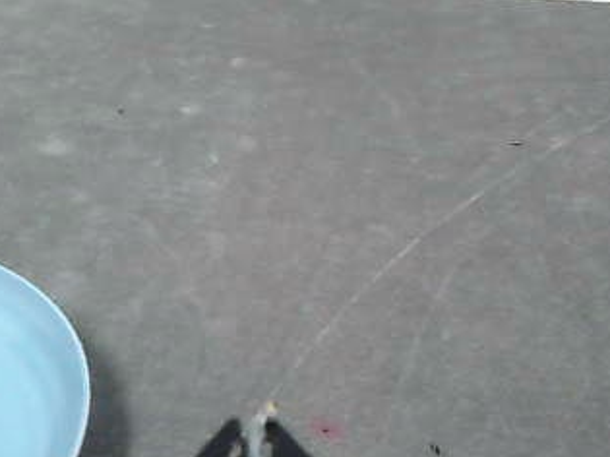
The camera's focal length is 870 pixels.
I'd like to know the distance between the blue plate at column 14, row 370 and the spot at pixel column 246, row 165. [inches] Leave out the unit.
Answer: 7.5
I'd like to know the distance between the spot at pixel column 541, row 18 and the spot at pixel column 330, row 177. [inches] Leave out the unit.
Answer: 12.7
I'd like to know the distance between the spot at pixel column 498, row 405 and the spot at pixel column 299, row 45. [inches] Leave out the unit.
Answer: 14.1
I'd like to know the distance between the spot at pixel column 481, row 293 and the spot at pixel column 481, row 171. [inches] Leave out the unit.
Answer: 4.4
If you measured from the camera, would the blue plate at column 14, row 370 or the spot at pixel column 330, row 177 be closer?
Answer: blue plate at column 14, row 370
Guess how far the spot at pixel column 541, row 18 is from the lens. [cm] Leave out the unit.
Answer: 69.0
